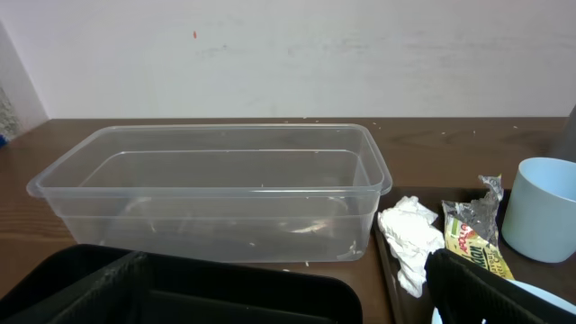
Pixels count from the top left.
**So in this frame, is the gripper off to the right or the left of the light blue cup?**
left

**On the screen, which way vertically is the light blue cup from the brown serving tray seen at column 549, row 275? Up or down?**
up

**gripper close to the brown serving tray seen at column 549, row 275: should it move right or left to line up?**
right

